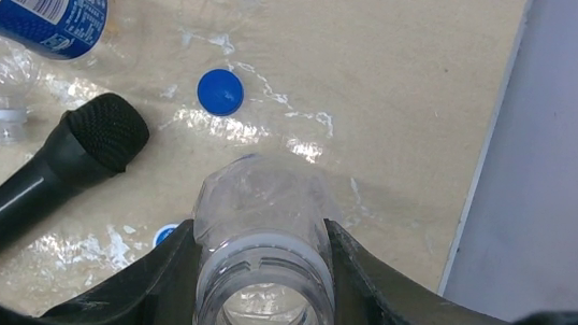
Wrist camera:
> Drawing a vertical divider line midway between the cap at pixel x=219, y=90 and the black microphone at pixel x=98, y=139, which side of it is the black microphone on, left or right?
left
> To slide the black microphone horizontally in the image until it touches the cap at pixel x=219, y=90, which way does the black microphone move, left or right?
right
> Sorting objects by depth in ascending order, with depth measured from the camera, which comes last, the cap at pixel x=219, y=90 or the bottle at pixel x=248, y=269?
the cap
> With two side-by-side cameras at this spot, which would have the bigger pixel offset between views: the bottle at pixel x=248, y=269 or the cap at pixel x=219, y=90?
the bottle
